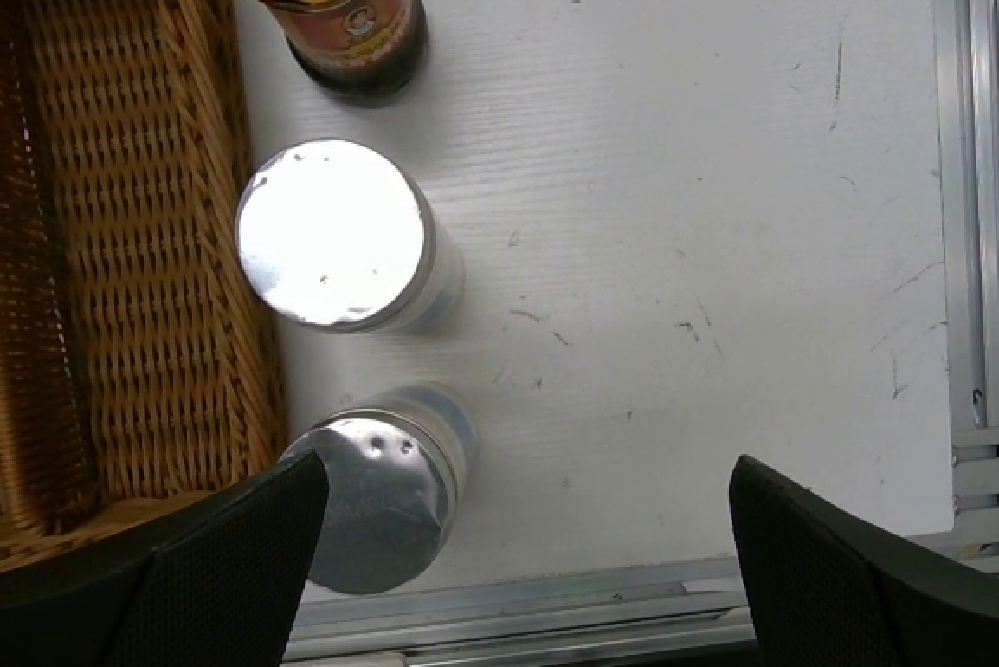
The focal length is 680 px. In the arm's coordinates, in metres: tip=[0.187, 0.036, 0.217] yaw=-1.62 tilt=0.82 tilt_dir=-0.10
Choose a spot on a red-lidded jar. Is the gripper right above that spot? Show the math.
Red-lidded jar: at (352, 21)
Where the gripper would land: (520, 400)
Error right in the picture ≈ -0.067 m
Error up in the picture ≈ 0.152 m
Picture right, in the arm's axes = (cos(yaw), sin(yaw)) = (cos(-1.62), sin(-1.62)) = (-0.049, -0.999)
Picture up, in the arm's axes = (-sin(yaw), cos(yaw)) = (0.999, -0.049)
Move = error right × picture right + error up × picture up = -0.067 × (-0.049, -0.999) + 0.152 × (0.999, -0.049) = (0.155, 0.059) m
Target = tip + move = (0.187, 0.036) + (0.155, 0.059) = (0.342, 0.095) m
Distance to move = √(0.155² + 0.059²) = 0.166 m
Lined up (within 0.02 m)? 0.166 ≥ 0.02, so no
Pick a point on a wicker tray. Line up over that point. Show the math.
Wicker tray: at (141, 376)
Where the gripper would land: (520, 400)
Error right in the picture ≈ -0.190 m
Error up in the picture ≈ 0.012 m
Picture right, in the arm's axes = (cos(yaw), sin(yaw)) = (cos(-1.62), sin(-1.62)) = (-0.049, -0.999)
Picture up, in the arm's axes = (-sin(yaw), cos(yaw)) = (0.999, -0.049)
Move = error right × picture right + error up × picture up = -0.190 × (-0.049, -0.999) + 0.012 × (0.999, -0.049) = (0.021, 0.189) m
Target = tip + move = (0.187, 0.036) + (0.021, 0.189) = (0.208, 0.225) m
Distance to move = √(0.021² + 0.189²) = 0.190 m
Lined up to begin with (within 0.02 m)? 0.190 ≥ 0.02, so no
